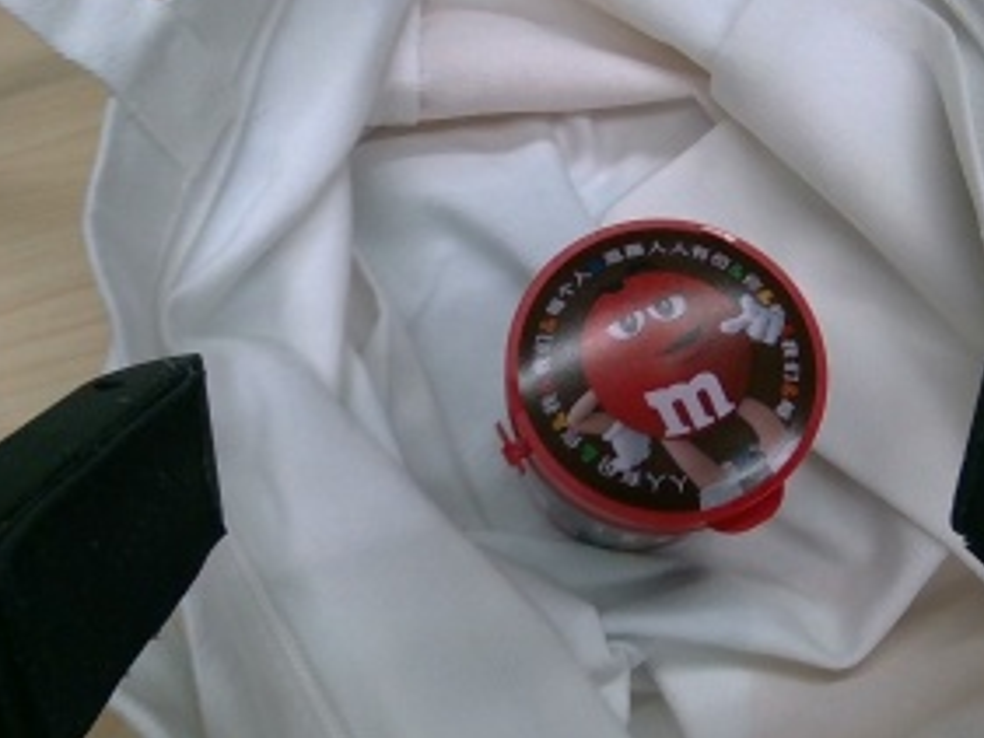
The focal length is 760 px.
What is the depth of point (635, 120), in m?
0.253
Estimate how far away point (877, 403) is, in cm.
21.1
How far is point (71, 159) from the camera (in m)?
0.262
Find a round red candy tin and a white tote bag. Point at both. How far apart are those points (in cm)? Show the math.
Round red candy tin: at (663, 344), depth ≈ 15.1 cm
White tote bag: at (936, 124), depth ≈ 21.2 cm
Offset in the image plane ≈ 10.9 cm
Depth offset = 21.2 − 15.1 = 6.1 cm
Straight-line distance = √(offset in the image plane² + depth offset²) = √(10.9² + 6.1²) = 12.5 cm
